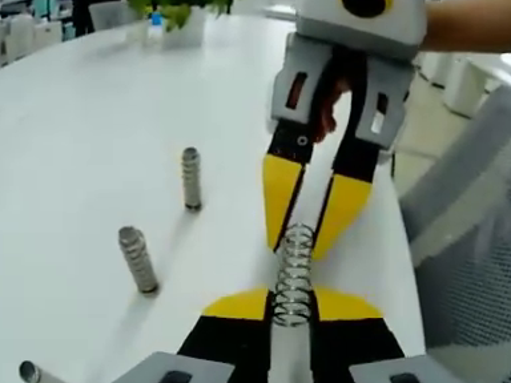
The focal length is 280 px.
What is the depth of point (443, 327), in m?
0.195
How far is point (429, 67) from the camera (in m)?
4.187
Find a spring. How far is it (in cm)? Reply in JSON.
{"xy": [293, 293], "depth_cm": 10.8}
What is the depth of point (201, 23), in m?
0.734
